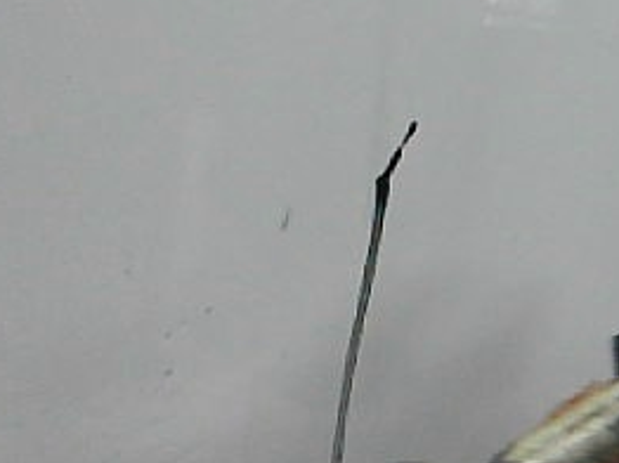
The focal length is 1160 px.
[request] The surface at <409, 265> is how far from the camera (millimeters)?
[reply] about 393 mm
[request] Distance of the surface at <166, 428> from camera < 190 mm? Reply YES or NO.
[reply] NO
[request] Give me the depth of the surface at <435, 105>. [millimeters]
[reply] about 380 mm
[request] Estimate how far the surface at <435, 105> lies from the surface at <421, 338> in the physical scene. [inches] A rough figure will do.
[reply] about 3 in
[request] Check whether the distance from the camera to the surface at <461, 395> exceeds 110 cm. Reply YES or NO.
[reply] NO
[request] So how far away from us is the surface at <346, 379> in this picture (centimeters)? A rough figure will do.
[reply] about 39 cm
